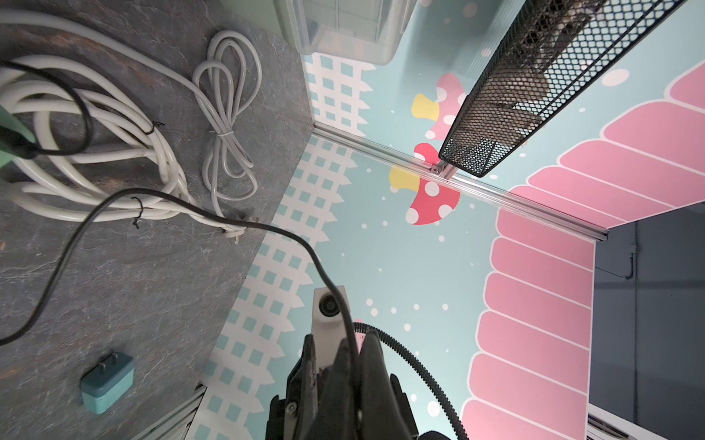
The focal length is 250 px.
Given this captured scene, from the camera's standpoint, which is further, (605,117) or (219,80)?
(605,117)

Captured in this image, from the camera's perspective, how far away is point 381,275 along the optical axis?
0.701 metres

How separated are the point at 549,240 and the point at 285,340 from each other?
2.679 ft

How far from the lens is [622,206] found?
2.102 ft

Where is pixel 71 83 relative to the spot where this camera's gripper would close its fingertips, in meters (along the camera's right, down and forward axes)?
(-0.215, -0.142, 0.090)

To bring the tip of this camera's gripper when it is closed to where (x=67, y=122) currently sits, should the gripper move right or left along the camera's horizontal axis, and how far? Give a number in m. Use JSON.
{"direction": "left", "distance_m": 0.224}

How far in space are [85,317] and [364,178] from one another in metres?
0.650

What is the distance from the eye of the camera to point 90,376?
10.94 inches

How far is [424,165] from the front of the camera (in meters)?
0.778

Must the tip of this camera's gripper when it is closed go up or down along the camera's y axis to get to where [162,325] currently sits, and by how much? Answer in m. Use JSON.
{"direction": "down", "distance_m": 0.111}

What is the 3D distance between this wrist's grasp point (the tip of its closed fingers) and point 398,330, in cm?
62.6

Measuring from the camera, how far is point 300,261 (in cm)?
70.5

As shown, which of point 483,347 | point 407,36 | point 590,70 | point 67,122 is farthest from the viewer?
point 483,347

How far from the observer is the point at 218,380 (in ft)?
2.016

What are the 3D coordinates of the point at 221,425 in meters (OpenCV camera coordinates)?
(-0.322, 0.476, 0.589)

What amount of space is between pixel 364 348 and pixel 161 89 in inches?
12.24

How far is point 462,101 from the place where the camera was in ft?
1.768

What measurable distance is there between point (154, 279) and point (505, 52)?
0.497 meters

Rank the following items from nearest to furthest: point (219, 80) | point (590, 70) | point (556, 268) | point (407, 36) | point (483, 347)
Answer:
1. point (590, 70)
2. point (219, 80)
3. point (407, 36)
4. point (483, 347)
5. point (556, 268)

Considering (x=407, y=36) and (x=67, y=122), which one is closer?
(x=67, y=122)

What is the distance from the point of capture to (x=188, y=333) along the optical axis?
0.455 meters

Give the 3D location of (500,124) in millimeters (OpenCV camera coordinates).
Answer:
(192, -111, 326)

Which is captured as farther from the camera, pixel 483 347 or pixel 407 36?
pixel 483 347

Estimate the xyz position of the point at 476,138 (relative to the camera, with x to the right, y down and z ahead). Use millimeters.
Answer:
(180, -105, 368)

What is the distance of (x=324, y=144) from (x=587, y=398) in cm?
98.1

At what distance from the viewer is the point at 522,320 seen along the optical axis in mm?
679

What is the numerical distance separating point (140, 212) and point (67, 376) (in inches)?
7.72
